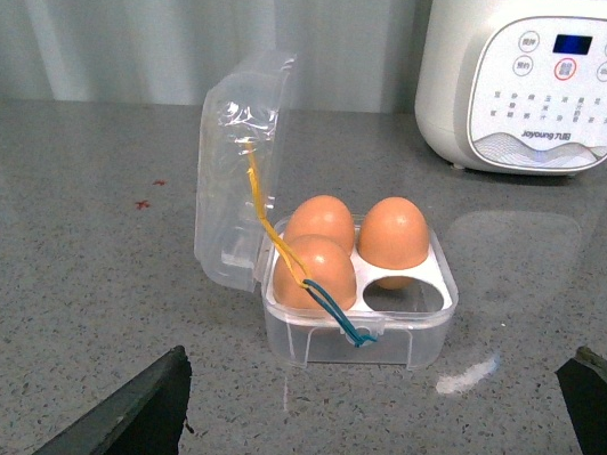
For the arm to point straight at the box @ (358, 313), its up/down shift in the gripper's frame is 6 cm down.
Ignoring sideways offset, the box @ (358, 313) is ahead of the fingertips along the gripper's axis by 10 cm.
